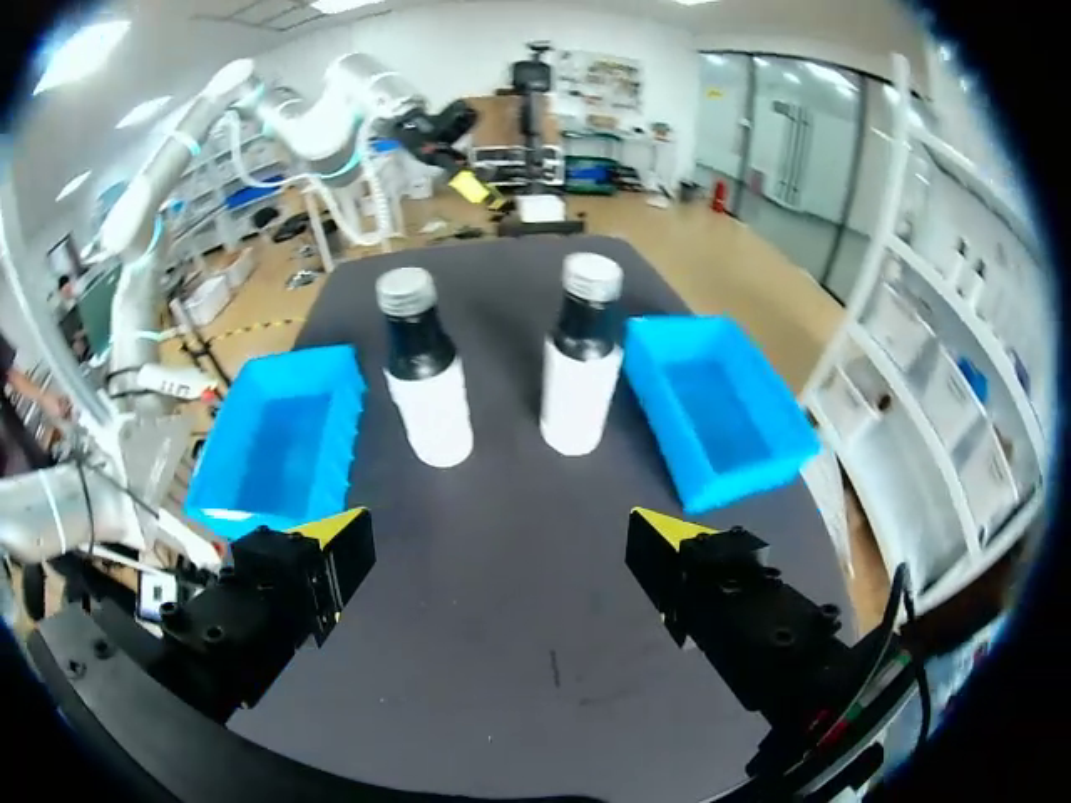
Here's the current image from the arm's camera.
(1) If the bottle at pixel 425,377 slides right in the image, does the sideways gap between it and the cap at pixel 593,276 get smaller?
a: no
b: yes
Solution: b
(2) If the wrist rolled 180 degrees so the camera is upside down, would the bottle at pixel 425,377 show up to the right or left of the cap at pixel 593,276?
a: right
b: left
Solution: a
